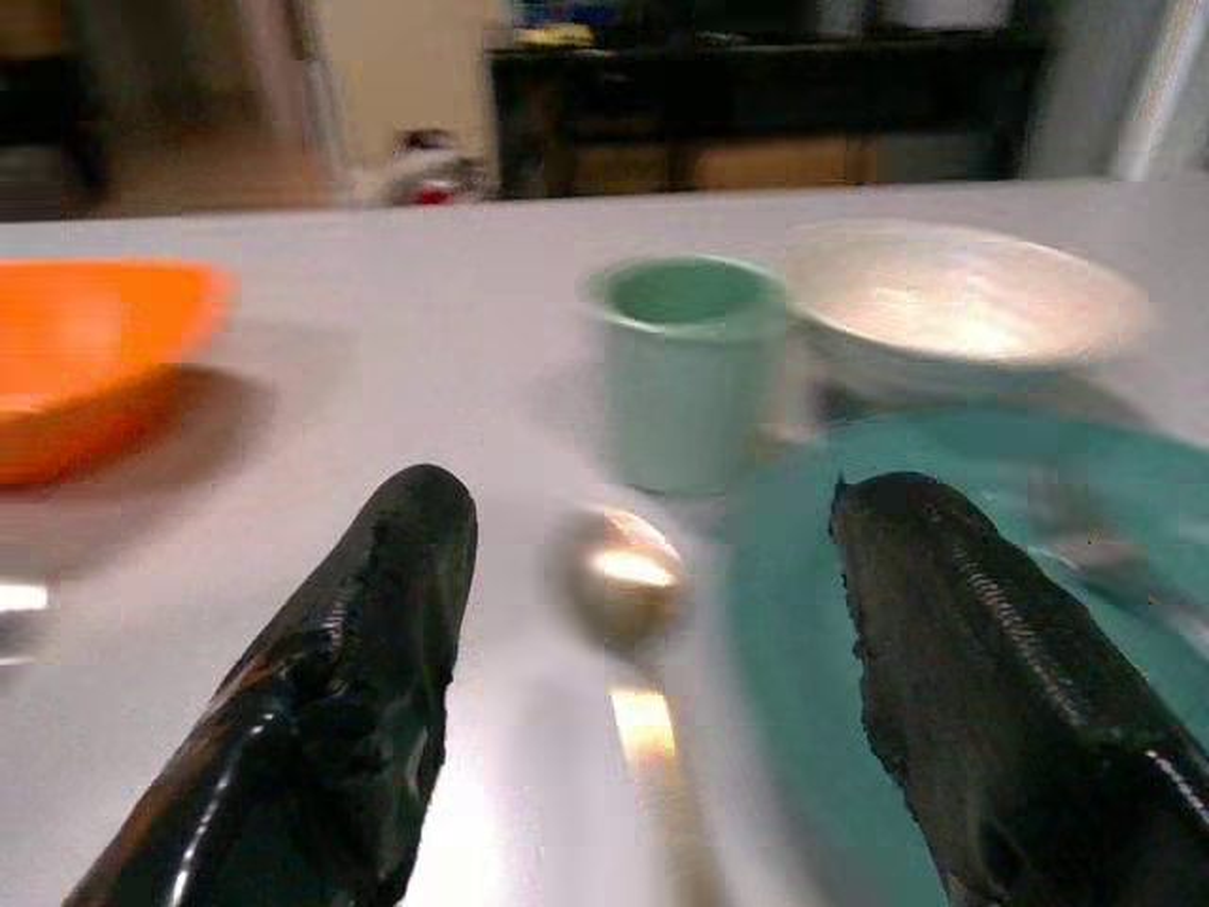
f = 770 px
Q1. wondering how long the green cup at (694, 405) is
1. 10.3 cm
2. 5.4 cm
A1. 1

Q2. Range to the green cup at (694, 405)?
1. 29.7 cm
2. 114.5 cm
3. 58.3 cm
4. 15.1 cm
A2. 1

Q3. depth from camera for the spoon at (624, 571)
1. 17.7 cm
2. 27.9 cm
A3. 2

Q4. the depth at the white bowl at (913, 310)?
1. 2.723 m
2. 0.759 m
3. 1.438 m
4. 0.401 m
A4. 4

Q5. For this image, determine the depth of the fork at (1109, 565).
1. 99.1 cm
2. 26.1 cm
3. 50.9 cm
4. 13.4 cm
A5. 2

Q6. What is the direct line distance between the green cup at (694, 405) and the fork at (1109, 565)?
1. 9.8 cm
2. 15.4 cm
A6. 2

